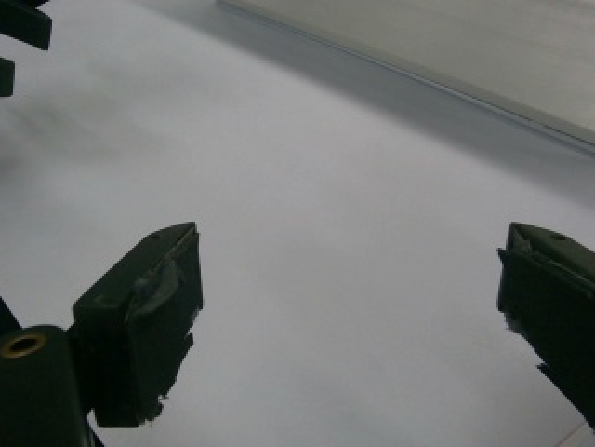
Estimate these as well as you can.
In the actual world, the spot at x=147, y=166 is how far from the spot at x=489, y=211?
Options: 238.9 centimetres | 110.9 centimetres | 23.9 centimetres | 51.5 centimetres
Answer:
23.9 centimetres
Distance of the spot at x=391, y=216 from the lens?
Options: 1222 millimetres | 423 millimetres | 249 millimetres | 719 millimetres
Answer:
249 millimetres
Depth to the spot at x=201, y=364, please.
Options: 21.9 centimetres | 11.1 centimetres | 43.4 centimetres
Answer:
21.9 centimetres
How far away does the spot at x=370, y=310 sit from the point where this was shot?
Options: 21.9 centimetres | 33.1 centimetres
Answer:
21.9 centimetres
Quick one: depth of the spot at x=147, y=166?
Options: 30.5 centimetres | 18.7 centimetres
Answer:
30.5 centimetres
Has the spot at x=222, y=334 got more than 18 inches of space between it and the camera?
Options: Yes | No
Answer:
No
